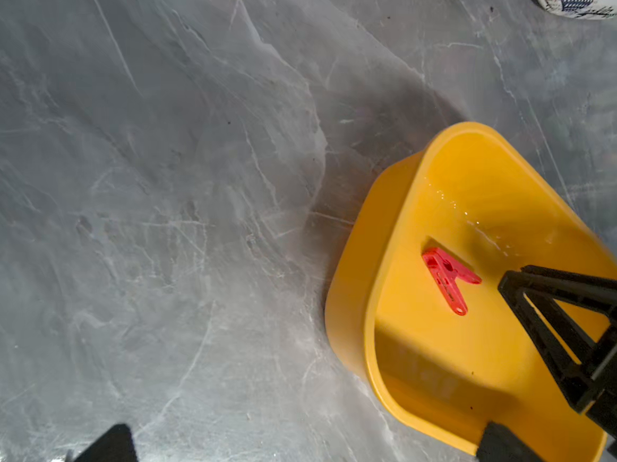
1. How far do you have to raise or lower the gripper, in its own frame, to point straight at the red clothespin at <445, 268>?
49 millimeters down
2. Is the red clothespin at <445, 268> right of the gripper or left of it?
right
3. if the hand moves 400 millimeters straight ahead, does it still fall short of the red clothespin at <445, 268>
no
